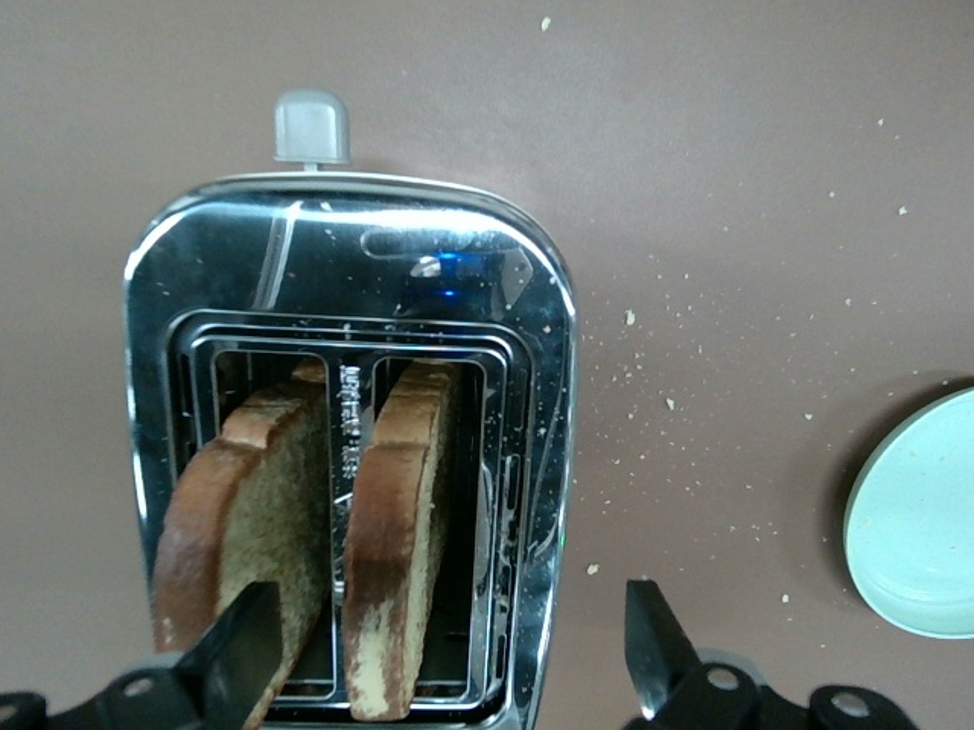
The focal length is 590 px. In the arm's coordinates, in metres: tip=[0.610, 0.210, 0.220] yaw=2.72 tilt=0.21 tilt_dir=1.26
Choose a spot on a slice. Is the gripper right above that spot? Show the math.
Slice: pixel (397, 523)
Spot straight below the gripper: (459, 496)
Error right in the picture ≈ -0.015 m
Error up in the picture ≈ 0.021 m, after correcting for the viewing angle (in raw pixels, the point is below the landing spot)
Picture right, in the arm's axes = (cos(yaw), sin(yaw)) = (cos(2.72), sin(2.72)) = (-0.912, 0.409)
Picture up, in the arm's axes = (-sin(yaw), cos(yaw)) = (-0.409, -0.912)
Move = error right * picture right + error up * picture up = -0.015 * (-0.912, 0.409) + 0.021 * (-0.409, -0.912) = (0.005, -0.025) m
New position = tip + move = (0.610, 0.210) + (0.005, -0.025) = (0.615, 0.185) m
Length of the move = sqrt(0.005^2 + (-0.025)^2) = 0.025 m
Lined up (within 0.02 m)? 0.025 >= 0.02, so no
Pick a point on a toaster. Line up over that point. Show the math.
Toaster: pixel (359, 272)
Spot straight below the gripper: (459, 496)
Error right in the picture ≈ -0.027 m
Error up in the picture ≈ 0.083 m
Picture right, in the arm's axes = (cos(yaw), sin(yaw)) = (cos(2.72), sin(2.72)) = (-0.912, 0.409)
Picture up, in the arm's axes = (-sin(yaw), cos(yaw)) = (-0.409, -0.912)
Move = error right * picture right + error up * picture up = -0.027 * (-0.912, 0.409) + 0.083 * (-0.409, -0.912) = (-0.009, -0.087) m
New position = tip + move = (0.610, 0.210) + (-0.009, -0.087) = (0.601, 0.123) m
Length of the move = sqrt((-0.009)^2 + (-0.087)^2) = 0.087 m
Lined up to begin with (within 0.02 m)? 0.087 >= 0.02, so no
